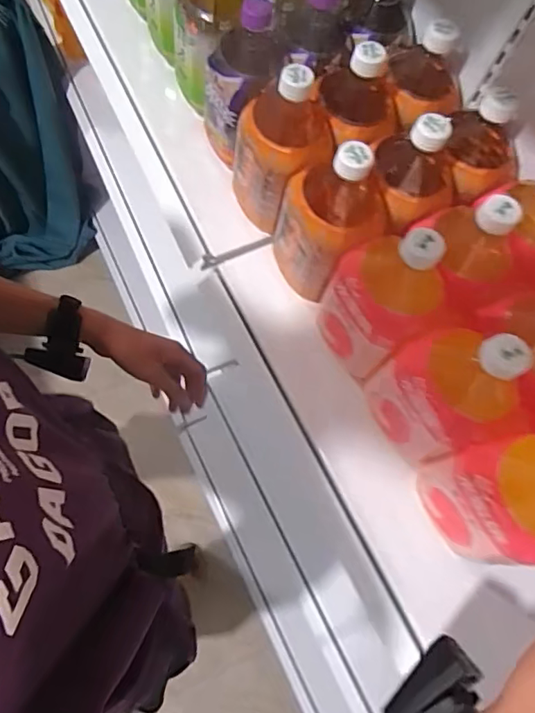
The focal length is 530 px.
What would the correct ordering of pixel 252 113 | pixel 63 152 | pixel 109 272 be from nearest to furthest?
pixel 252 113
pixel 63 152
pixel 109 272

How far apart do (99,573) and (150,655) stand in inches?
4.65

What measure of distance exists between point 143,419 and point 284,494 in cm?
66.1

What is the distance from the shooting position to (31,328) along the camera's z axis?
56.3 centimetres

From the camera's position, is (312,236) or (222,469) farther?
(222,469)

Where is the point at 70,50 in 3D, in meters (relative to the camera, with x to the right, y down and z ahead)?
(-0.506, -0.786, 1.258)

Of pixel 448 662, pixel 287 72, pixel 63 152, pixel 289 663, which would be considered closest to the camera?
pixel 448 662

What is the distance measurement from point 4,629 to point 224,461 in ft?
3.88

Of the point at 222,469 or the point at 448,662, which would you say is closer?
the point at 448,662

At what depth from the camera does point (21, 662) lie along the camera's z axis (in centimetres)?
27.2

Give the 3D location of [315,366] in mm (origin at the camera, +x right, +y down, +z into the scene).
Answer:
(54, 9, 634)

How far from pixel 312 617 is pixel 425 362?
0.65 meters

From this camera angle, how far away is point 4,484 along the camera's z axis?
318mm

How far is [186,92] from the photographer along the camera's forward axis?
2.148 feet

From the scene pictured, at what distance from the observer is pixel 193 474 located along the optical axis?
4.813 ft

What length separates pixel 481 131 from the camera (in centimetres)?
54.3

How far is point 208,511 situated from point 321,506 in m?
0.58

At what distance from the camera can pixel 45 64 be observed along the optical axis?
3.860ft

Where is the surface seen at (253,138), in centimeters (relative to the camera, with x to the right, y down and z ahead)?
(-1.5, -22.0, 51.8)

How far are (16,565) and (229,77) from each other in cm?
48.4

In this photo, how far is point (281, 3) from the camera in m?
0.57

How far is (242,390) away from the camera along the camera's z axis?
1.02 meters
